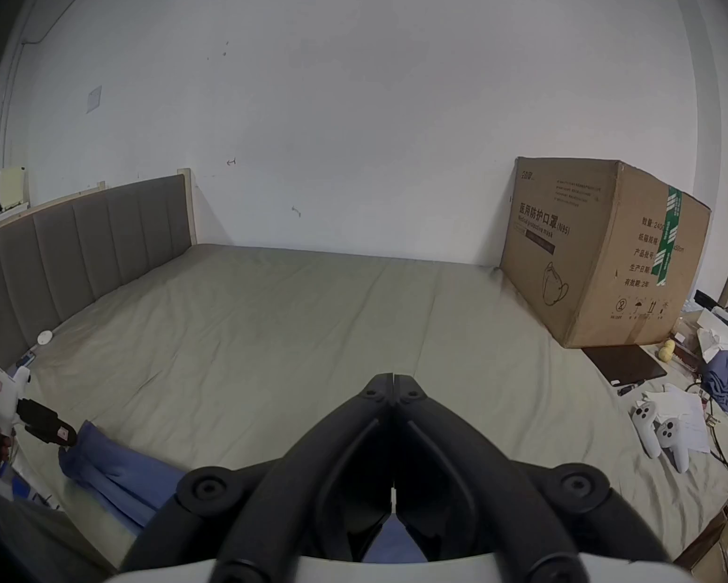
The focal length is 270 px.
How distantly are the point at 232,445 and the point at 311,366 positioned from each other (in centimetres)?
22.3

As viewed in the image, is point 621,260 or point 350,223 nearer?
point 621,260

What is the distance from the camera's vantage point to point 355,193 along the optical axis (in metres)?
1.053

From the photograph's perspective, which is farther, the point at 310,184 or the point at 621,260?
the point at 310,184

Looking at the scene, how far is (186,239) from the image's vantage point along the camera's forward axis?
1.138 m

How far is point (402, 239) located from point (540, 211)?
570 millimetres

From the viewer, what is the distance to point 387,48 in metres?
0.756

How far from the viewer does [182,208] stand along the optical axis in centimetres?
107.3

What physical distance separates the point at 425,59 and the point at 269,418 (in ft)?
4.043

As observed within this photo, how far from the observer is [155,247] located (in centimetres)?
92.8

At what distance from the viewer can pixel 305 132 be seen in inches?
37.76

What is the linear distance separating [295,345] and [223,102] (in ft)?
3.766

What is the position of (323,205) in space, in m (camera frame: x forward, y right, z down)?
(1.092, -0.179, -0.360)

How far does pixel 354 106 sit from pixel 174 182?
888 mm

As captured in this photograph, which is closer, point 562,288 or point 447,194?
point 562,288

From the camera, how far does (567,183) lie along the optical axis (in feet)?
1.868

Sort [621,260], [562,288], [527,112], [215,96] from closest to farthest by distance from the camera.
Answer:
[621,260] → [562,288] → [527,112] → [215,96]

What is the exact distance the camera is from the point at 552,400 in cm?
42.0

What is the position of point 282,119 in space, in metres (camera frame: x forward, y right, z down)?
(0.940, -0.363, -0.711)

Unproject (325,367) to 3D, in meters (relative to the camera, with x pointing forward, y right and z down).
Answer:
(0.525, -0.079, 0.153)

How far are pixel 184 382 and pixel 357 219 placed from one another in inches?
34.81

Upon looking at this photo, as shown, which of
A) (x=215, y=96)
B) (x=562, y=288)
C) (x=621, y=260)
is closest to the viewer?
(x=621, y=260)

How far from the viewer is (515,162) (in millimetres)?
896
